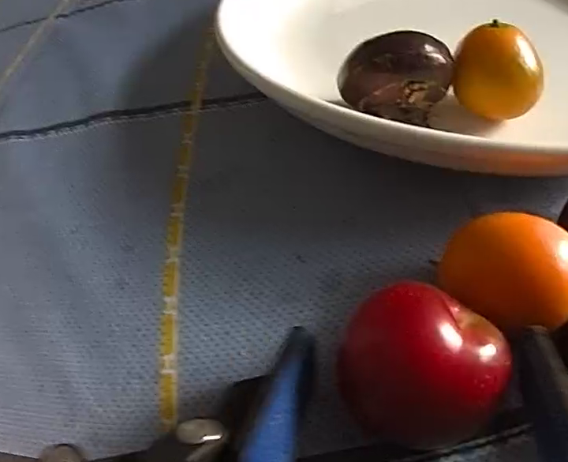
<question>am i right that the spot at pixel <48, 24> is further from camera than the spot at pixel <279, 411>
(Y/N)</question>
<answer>Y.</answer>
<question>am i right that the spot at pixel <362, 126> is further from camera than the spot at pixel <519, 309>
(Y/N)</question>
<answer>Y.</answer>
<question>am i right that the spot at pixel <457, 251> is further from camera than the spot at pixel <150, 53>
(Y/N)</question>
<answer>N.</answer>
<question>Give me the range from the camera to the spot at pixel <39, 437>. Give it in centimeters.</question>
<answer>Approximately 13.3 cm.</answer>
